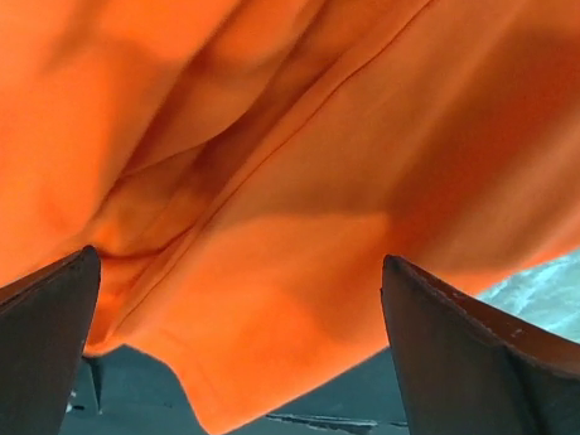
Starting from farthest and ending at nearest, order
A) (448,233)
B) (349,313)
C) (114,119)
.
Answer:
(349,313) → (448,233) → (114,119)

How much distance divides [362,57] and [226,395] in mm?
149

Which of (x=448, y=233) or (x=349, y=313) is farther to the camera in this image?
(x=349, y=313)

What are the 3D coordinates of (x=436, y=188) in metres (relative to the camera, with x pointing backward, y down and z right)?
(-0.151, -0.009, 0.044)

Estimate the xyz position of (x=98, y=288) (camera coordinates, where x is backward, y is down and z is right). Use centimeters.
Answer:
(-15.1, 2.2, -6.0)

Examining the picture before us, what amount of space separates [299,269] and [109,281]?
6.5 cm

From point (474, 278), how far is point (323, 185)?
5.6cm

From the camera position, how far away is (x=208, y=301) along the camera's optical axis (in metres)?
0.176

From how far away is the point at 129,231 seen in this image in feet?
0.518

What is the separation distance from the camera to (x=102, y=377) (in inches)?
9.78

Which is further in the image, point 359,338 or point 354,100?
point 359,338

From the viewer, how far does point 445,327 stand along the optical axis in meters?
0.101

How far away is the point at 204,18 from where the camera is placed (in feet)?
0.364

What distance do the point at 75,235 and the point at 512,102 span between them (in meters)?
0.133

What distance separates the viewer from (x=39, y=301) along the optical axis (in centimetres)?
10.8

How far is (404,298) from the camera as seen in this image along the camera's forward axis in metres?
0.128

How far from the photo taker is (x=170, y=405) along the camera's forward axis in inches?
10.52

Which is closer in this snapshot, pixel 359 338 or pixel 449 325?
pixel 449 325

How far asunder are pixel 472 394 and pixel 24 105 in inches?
4.88

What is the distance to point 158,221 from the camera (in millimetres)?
158

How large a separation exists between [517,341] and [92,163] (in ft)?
0.364

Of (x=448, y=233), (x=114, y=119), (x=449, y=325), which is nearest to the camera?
(x=449, y=325)

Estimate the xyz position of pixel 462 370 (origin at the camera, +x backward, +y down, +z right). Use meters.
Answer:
(-0.093, 0.028, 0.031)
